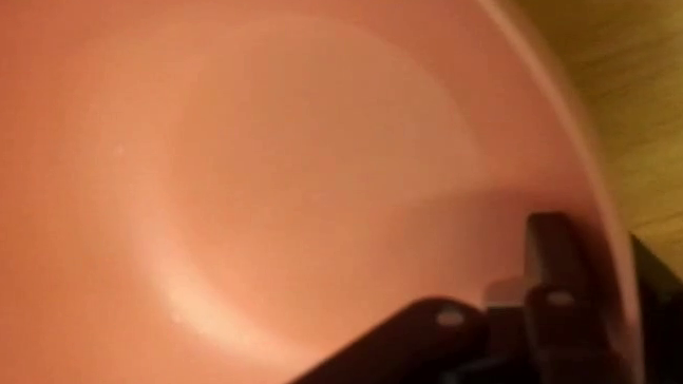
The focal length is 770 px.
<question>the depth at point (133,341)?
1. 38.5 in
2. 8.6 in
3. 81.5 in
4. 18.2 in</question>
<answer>2</answer>
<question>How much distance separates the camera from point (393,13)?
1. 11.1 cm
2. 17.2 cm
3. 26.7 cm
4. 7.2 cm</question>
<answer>2</answer>
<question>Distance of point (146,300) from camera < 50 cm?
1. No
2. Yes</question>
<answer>2</answer>
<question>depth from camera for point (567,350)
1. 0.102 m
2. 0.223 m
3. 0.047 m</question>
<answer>1</answer>
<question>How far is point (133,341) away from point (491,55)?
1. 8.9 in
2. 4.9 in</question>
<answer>2</answer>
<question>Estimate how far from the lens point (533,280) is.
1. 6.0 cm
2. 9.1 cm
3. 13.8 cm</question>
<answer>3</answer>
